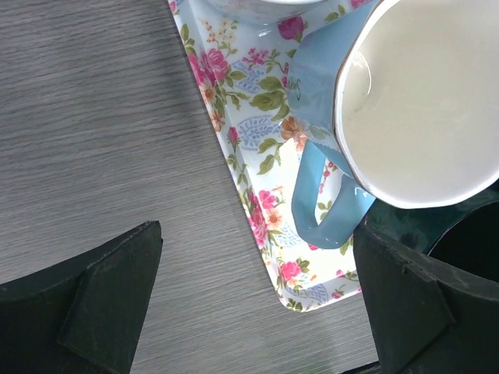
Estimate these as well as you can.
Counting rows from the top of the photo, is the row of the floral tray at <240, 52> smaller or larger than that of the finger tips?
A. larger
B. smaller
B.
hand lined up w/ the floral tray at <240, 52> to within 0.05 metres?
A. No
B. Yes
B.
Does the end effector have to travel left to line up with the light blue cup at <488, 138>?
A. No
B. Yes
A.
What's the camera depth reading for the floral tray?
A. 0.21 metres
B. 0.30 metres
A.
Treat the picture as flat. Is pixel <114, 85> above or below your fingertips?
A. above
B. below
A.
